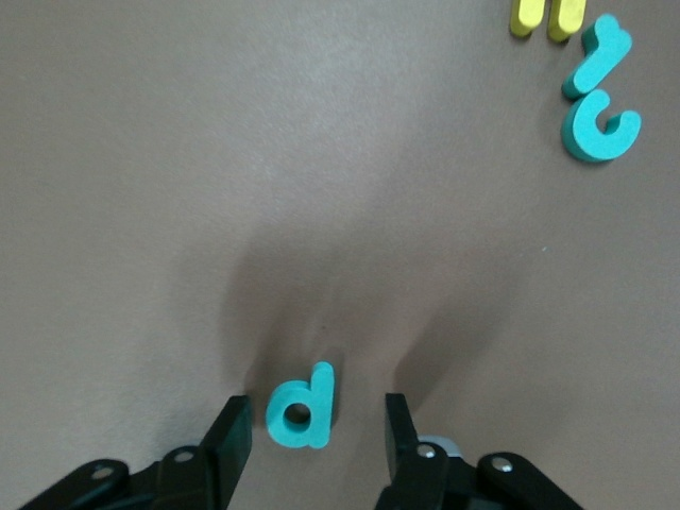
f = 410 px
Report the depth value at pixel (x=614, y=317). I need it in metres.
0.162 metres

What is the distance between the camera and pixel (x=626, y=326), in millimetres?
163 millimetres

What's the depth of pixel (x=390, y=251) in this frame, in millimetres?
156 millimetres

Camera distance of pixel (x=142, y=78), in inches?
5.8 inches

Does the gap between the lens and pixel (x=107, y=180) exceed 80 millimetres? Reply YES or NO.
YES

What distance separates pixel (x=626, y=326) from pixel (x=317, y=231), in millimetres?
128 millimetres

